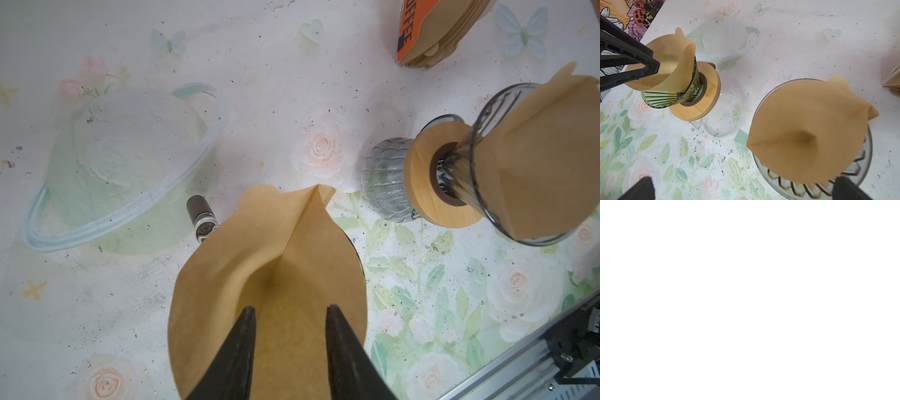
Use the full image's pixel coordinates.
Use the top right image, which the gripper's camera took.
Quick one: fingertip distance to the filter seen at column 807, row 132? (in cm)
15.3
